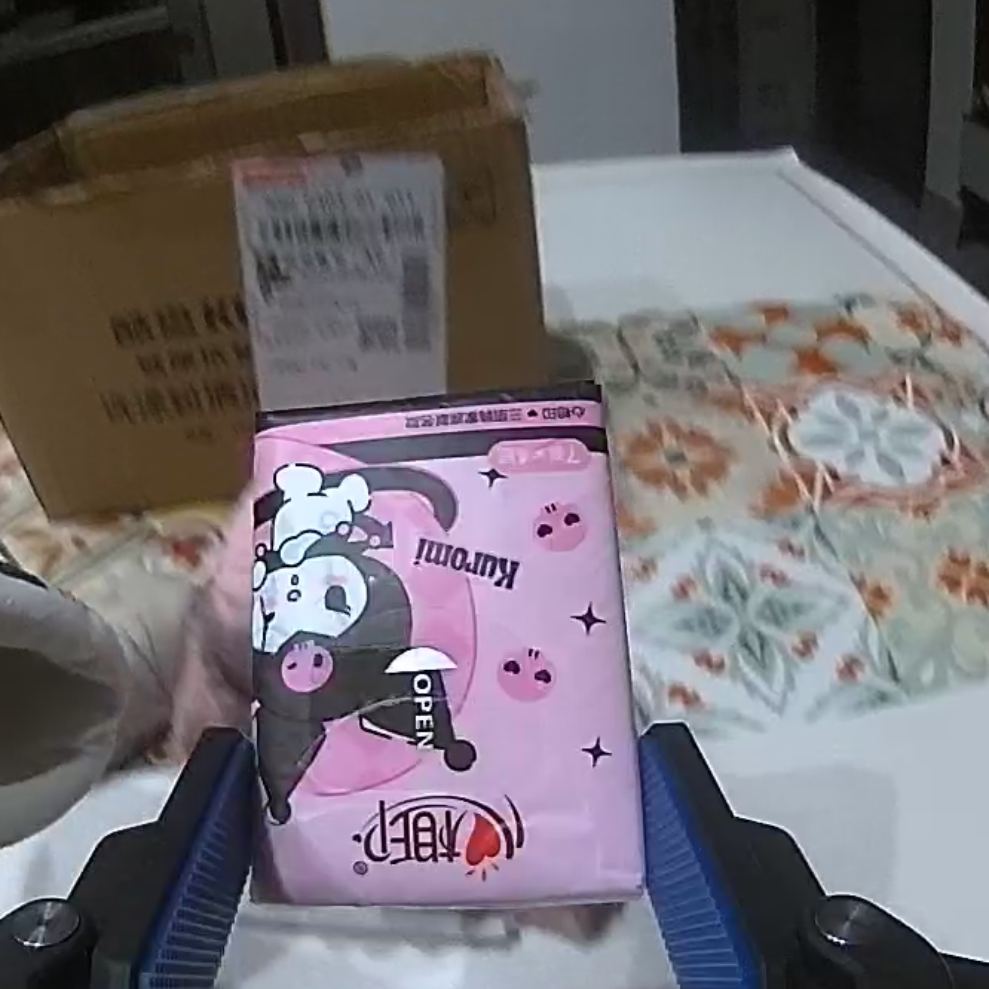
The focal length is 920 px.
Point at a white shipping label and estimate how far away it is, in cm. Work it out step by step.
Position in the image: (340, 242)
Opposite edges: (244, 286), (444, 272)
Apparent size = √((444 - 244)² + (286 - 272)²) = 200 px
True size ≈ 7.3 cm
Depth = focal length × true size / apparent size = 920 × 7.3 / 200 = 33.6 cm
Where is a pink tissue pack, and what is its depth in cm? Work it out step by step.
Position in the image: (440, 605)
Opposite edges: (418, 402), (452, 904)
Apparent size = √((452 - 418)² + (904 - 402)²) = 503 px
True size ≈ 6.7 cm
Depth = focal length × true size / apparent size = 920 × 6.7 / 503 = 12.3 cm
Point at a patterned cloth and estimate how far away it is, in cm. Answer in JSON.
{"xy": [853, 517], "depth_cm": 33.2}
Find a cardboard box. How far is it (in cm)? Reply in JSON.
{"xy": [94, 242], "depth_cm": 31.0}
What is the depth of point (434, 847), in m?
0.107
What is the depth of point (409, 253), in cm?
31.5
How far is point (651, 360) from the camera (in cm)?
44.8
